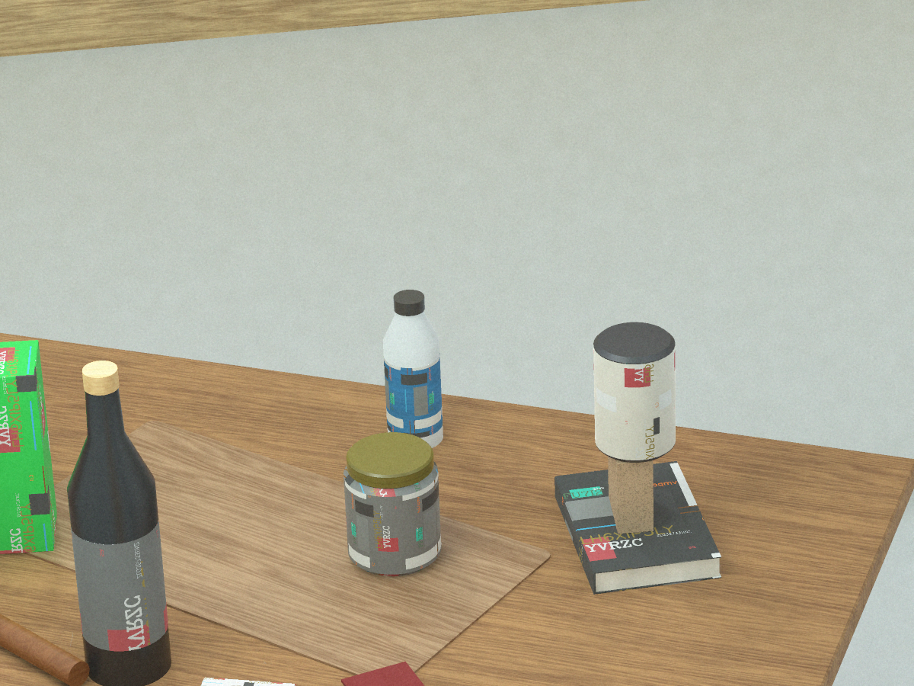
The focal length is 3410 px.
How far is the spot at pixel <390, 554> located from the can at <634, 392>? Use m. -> 0.27
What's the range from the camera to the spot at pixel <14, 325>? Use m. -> 5.03
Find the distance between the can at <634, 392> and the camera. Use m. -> 3.07
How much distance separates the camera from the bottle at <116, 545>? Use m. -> 2.92
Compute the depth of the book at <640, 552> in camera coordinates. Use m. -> 3.11
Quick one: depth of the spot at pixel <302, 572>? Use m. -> 3.14
